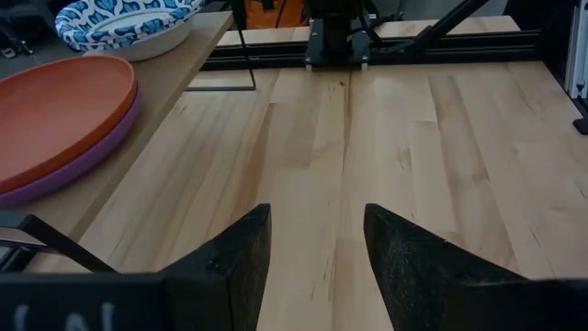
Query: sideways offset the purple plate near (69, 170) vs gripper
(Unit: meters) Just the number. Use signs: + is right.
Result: -0.19
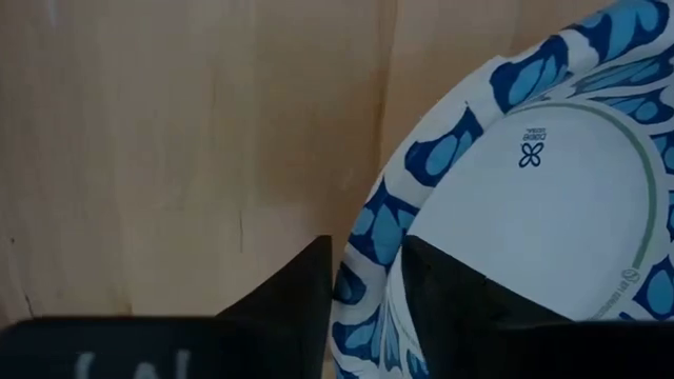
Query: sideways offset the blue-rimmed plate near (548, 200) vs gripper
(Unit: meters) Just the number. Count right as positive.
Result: 0.08
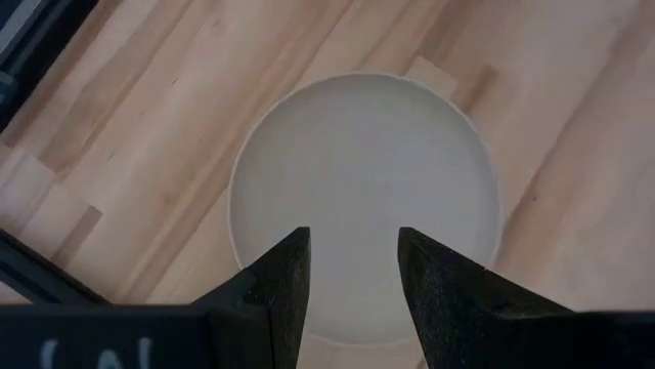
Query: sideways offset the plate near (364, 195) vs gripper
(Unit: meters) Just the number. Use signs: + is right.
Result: 0.02
